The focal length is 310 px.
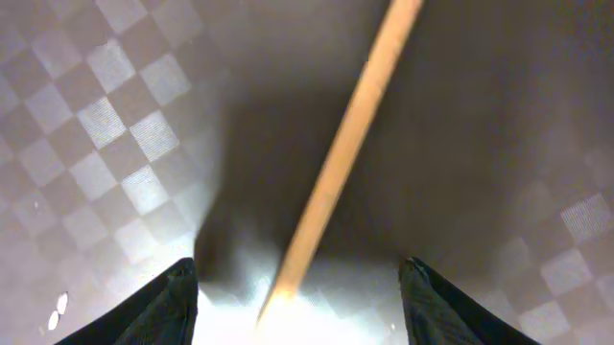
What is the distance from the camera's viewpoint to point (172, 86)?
97mm

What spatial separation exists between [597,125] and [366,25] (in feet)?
0.25

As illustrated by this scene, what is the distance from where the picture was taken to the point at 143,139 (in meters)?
0.10

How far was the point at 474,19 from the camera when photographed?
3.54 inches

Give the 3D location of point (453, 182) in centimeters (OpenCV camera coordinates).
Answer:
(4.6, 0.4, 9.6)

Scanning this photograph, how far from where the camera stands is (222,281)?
0.344 ft

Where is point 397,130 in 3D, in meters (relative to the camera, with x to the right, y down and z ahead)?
(0.029, -0.012, 0.095)

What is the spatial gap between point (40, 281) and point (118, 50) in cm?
8.5

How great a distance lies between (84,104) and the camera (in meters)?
0.10

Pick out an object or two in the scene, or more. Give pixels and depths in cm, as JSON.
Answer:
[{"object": "chopstick", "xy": [338, 172], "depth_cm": 9.6}]

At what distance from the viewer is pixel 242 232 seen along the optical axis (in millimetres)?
102

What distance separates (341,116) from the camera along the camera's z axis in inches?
3.76

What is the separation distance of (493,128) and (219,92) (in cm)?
8.5

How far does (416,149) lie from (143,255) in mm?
96

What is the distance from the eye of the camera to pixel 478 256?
0.326 ft
